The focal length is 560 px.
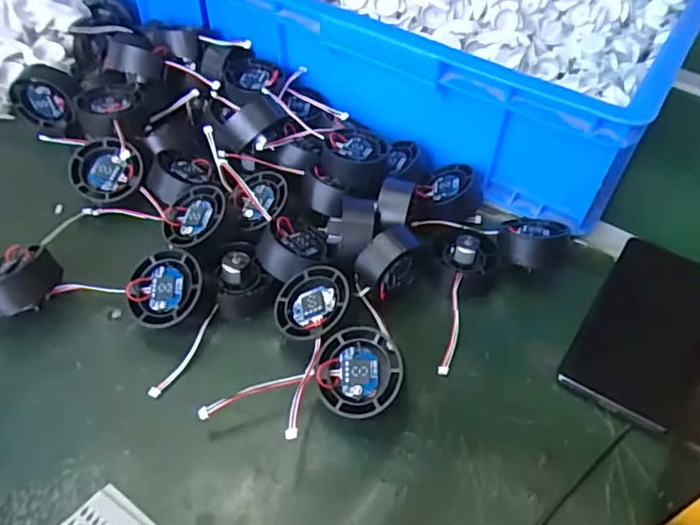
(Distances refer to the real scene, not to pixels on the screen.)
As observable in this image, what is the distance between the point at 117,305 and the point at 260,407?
133mm

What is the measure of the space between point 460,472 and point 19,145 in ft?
1.590

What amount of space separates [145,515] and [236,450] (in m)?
0.056

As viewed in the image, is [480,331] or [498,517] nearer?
[498,517]

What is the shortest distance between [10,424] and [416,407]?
0.769 ft

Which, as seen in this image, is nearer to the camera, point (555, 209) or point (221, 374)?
point (221, 374)

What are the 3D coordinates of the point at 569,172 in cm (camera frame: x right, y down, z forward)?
(17.0, -7.0, 42.3)

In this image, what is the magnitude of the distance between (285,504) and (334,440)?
0.152ft

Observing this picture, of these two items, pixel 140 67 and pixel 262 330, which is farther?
pixel 140 67

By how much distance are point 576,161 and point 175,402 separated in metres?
0.327

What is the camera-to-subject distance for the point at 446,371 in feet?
1.205

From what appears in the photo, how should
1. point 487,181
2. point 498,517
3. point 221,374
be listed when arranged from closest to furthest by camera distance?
1. point 498,517
2. point 221,374
3. point 487,181

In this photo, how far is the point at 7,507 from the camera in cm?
30.6

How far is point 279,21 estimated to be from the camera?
1.632 feet

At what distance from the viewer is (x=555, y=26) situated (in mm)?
623

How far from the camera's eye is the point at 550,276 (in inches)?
16.85

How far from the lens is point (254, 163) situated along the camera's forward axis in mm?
479

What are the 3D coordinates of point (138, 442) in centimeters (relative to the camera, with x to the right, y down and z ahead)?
(-12.3, 10.5, 33.6)

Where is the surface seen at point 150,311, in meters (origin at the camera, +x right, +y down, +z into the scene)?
(-0.128, 0.032, 0.371)

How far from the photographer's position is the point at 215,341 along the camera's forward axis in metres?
0.380

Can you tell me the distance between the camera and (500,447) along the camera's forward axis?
0.336 meters

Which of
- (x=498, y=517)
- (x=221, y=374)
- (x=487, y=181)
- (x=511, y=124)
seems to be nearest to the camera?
(x=498, y=517)

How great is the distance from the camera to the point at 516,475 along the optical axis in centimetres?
32.4
